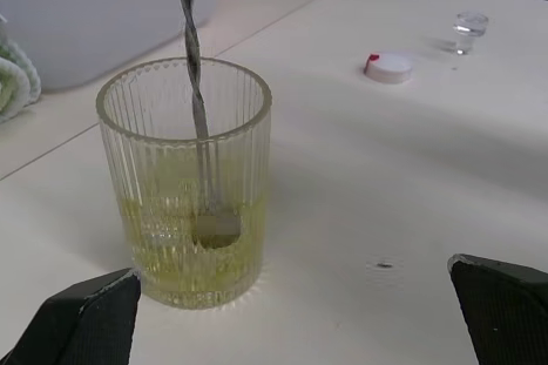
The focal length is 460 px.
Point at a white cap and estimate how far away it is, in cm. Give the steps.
Location: (385, 67)
Opposite edges: (365, 68), (411, 68)
Size in pixels = 411 - 365 = 46 px
Actual size ~ 3.8 cm
Distance from the camera = focal length * actual size / size in pixels = 460 * 3.8 / 46 = 38.0 cm
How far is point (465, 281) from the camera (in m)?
0.098
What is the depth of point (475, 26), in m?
0.416
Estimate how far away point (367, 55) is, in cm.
42.2
